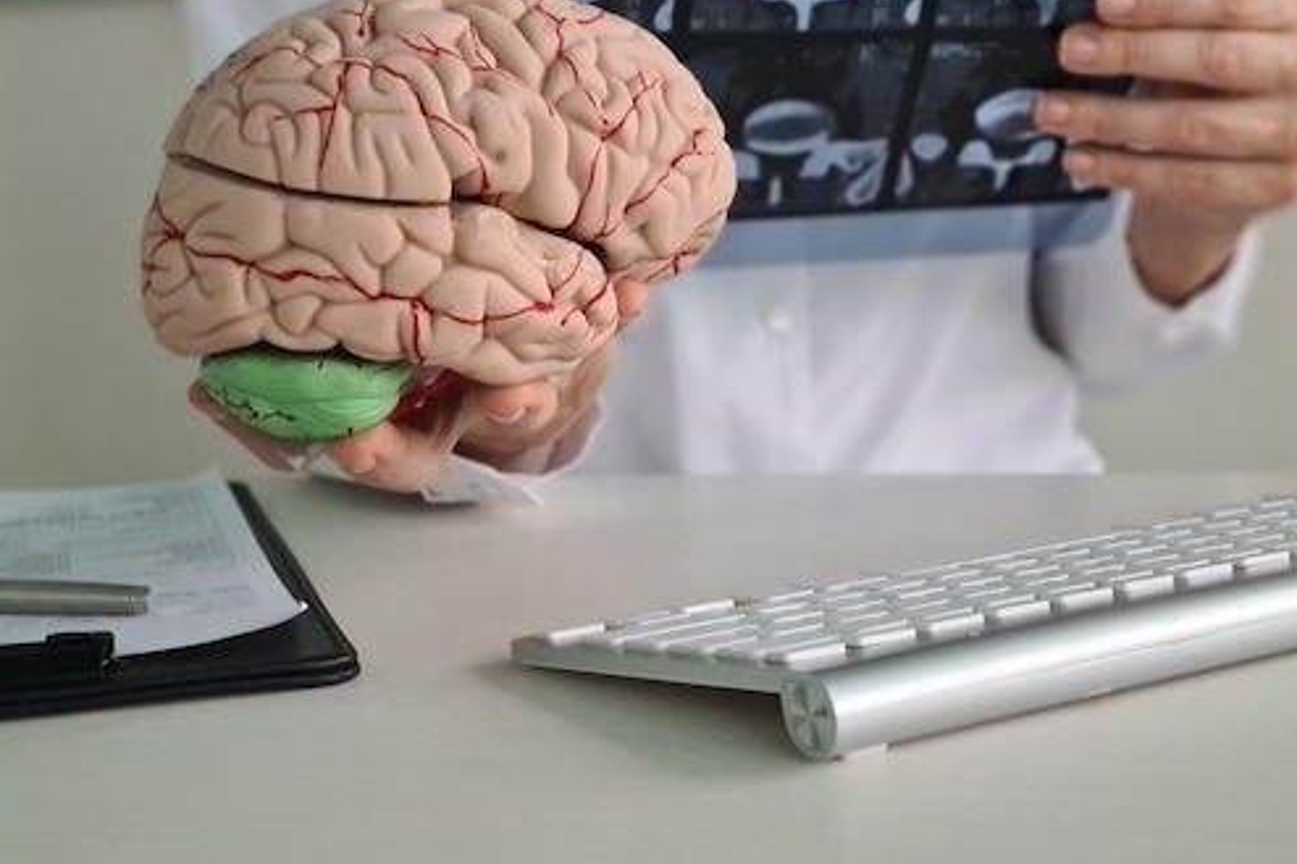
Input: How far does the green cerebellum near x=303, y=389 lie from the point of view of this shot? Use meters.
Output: 0.866 m, roughly.
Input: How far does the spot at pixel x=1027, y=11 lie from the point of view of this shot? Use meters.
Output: 1.115 m, roughly.
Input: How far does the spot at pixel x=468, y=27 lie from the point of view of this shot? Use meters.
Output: 0.887 m, roughly.
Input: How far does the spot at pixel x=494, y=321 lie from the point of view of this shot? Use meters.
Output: 0.873 m, roughly.
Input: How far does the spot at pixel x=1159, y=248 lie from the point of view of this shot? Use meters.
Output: 1.277 m, roughly.
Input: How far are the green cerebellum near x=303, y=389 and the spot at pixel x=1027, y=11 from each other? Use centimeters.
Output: roughly 37.4 cm
